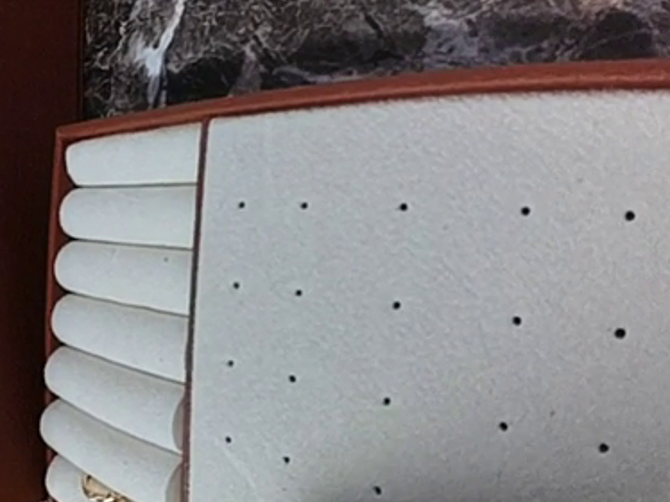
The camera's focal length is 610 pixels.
Estimate the distance from the camera to point (x=22, y=112). Roughly is fine. Reply in plain English.
I'd estimate 0.17 m.
How far is point (x=635, y=192) from me, looking through this camera? Roughly is fine. Reply in plain English.
The camera is 0.07 m from point (x=635, y=192).
Distance from point (x=520, y=425) to point (x=296, y=187)? Roughly is fine. Reply in plain English.
Roughly 0.05 m.
what's the real distance point (x=22, y=112) to point (x=635, y=192)
Roughly is fine. Reply in plain English.
Estimated: 0.17 m.
For point (x=60, y=314) and point (x=215, y=233), how much farther from the camera is the first? Roughly is fine. Reply in plain English.
Something like 0.04 m.
Which one's nearer, point (x=520, y=425) or point (x=296, y=187)? Reply in plain English.
Going with point (x=520, y=425).
